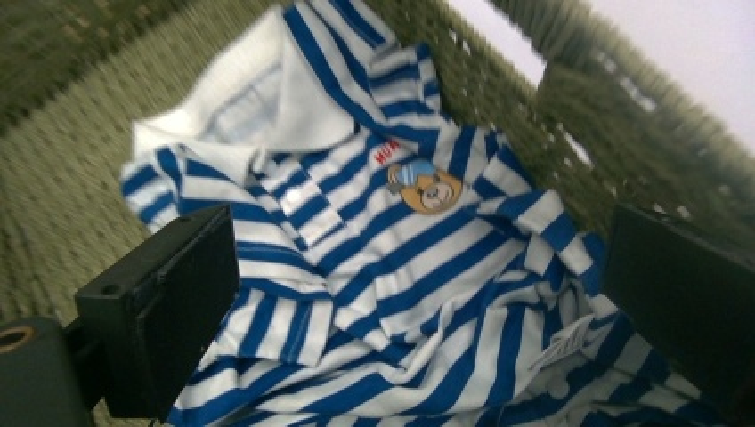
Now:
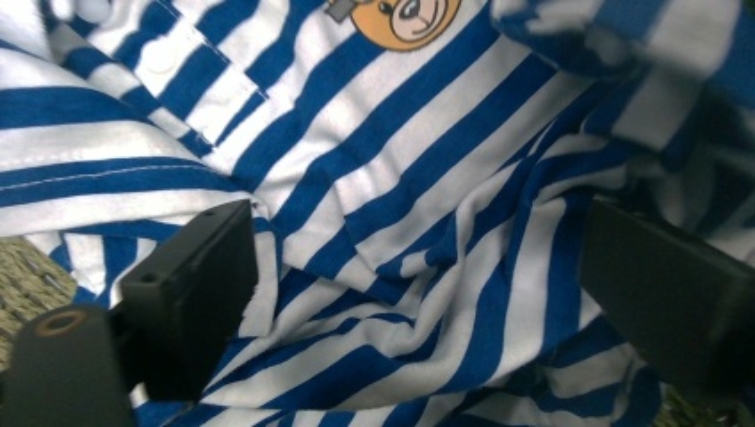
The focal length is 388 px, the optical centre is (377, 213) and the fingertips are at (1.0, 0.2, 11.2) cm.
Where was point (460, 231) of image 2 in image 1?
[442, 316]
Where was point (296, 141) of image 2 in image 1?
[357, 252]
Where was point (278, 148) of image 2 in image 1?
[346, 255]
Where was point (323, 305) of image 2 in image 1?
[353, 357]
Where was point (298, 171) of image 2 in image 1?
[354, 270]
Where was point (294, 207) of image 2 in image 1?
[347, 291]
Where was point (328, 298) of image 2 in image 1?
[357, 353]
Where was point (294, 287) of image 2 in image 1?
[337, 341]
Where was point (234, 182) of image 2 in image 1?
[316, 270]
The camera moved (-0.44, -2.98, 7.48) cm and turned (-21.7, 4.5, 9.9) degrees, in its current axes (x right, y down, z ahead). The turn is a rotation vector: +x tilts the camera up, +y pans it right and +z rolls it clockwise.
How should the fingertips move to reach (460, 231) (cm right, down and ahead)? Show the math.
Match in image 1: (442, 316)
Lens distortion: small
Without the rotation = (442, 316) rotated by (21.7, -4.5, -9.9) degrees = (413, 157)
Shift in y = 157 − 231 = -74 px
Pixels from centre = 157 − 213 = -56 px
Depth = (focal length × move down − pixels from centre × move ahead) / shift = (388 × (-2.98) − (-56) × 7.48) / (-74) = (-1156.24 − (-418.88)) / (-74) = -737.36 / (-74) = 10.0 cm
Right of the camera = (x − centre x) × depth / focal length = (460 − 377) × 10.0 / 388 = 2.1 cm
Down from the camera = (y − centre y) × depth / focal length = (231 − 213) × 10.0 / 388 = 0.5 cm
From the fingertips = (right, down, depth) − fingertips = (2.1, 0.5, 10.0) − (1.0, 0.2, 11.2) = (1.1, 0.3, -1.2) cm
Between the fingers? yes
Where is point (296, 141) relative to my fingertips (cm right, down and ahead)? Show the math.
Match in image 1: (357, 252)
Lens distortion: small
Without the rotation = (357, 252) rotated by (21.7, -4.5, -9.9) degrees = (319, 108)
Shift in y = 108 − 141 = -33 px
Pixels from centre = 108 − 213 = -105 px
Depth = (focal length × move down − pixels from centre × move ahead) / shift = (388 × (-2.98) − (-105) × 7.48) / (-33) = (-1156.24 − (-785.4)) / (-33) = -370.84 / (-33) = 11.2 cm
Right of the camera = (x − centre x) × depth / focal length = (296 − 377) × 11.2 / 388 = -2.3 cm
Down from the camera = (y − centre y) × depth / focal length = (141 − 213) × 11.2 / 388 = -2.1 cm
From the fingertips = (right, down, depth) − fingertips = (-2.3, -2.1, 11.2) − (1.0, 0.2, 11.2) = (-3.3, -2.3, 0.0) cm
Between the fingers? no
